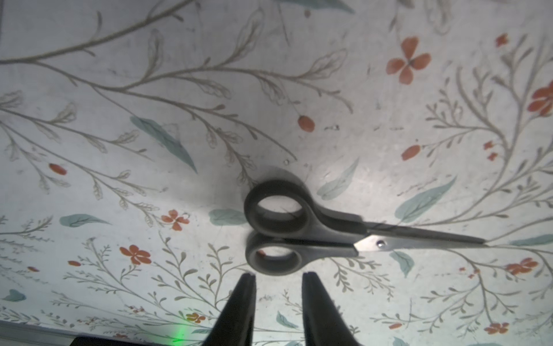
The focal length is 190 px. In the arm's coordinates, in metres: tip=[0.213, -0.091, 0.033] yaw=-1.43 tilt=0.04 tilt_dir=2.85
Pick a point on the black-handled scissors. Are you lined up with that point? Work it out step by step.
Black-handled scissors: at (314, 234)
Where the gripper would land: (277, 248)
Offset right in the image ≈ 0.020 m
Offset up in the image ≈ 0.010 m
Image right, in the arm's axes = (cos(yaw), sin(yaw)) = (cos(-1.43), sin(-1.43)) = (0.140, -0.990)
Image up, in the arm's axes = (-sin(yaw), cos(yaw)) = (0.990, 0.140)
Move = offset right * image right + offset up * image up = 0.020 * (0.140, -0.990) + 0.010 * (0.990, 0.140) = (0.013, -0.018) m
New position = tip + move = (0.213, -0.091) + (0.013, -0.018) = (0.226, -0.109) m
Length of the move = sqrt(0.013^2 + (-0.018)^2) = 0.022 m
Lined up (within 0.02 m)? 0.022 >= 0.02, so no
